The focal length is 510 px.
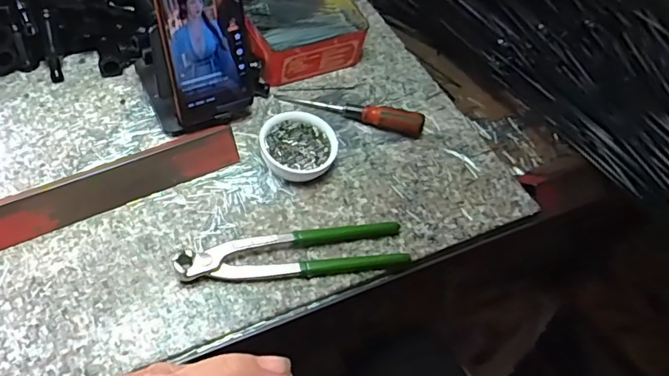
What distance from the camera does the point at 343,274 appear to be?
449 mm

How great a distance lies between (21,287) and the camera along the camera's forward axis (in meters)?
0.377

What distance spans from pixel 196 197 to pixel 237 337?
5.39 inches

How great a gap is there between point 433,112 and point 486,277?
1.381ft

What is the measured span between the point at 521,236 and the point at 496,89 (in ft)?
0.878

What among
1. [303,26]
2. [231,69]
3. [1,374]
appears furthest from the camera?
[303,26]

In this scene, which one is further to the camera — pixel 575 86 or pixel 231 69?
pixel 575 86

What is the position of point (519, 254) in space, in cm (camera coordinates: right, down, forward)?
(27.5, 10.3, 84.6)

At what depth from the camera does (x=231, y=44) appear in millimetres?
472

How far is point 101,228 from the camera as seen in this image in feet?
1.383

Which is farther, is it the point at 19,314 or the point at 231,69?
the point at 231,69

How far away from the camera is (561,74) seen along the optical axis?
2.042 ft

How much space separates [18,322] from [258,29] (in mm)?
367

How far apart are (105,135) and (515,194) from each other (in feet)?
1.341

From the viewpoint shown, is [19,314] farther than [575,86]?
No

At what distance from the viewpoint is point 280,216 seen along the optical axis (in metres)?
0.469

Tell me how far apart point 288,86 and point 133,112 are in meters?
0.170

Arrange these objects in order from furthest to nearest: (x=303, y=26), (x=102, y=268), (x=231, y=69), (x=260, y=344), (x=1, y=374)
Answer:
(x=260, y=344) → (x=303, y=26) → (x=231, y=69) → (x=102, y=268) → (x=1, y=374)

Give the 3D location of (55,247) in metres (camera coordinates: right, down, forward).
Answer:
(-0.237, 0.050, 0.402)

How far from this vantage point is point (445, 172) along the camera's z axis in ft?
1.775

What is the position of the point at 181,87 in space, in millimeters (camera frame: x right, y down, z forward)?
(-142, -93, 462)

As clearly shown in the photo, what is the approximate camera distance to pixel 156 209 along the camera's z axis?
1.460 feet

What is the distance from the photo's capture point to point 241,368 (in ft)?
0.499
